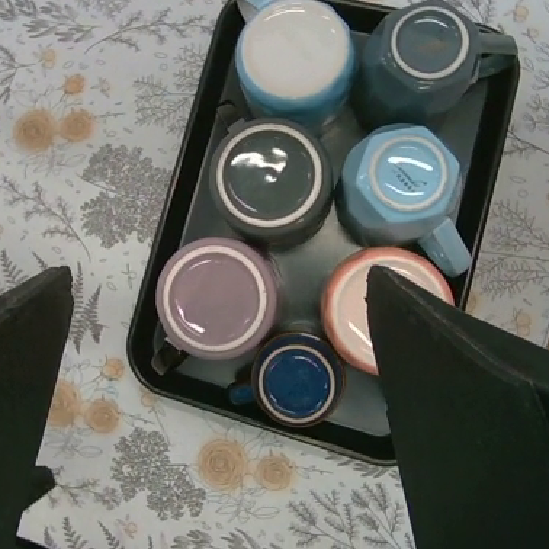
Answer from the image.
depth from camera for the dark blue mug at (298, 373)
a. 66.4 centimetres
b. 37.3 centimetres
b
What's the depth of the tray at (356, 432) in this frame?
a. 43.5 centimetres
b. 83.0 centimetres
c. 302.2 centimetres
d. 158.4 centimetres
a
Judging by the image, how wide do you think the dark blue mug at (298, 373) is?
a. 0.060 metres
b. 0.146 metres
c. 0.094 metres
a
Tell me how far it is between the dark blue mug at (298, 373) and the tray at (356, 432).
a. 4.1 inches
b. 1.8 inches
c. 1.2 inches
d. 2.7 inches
a
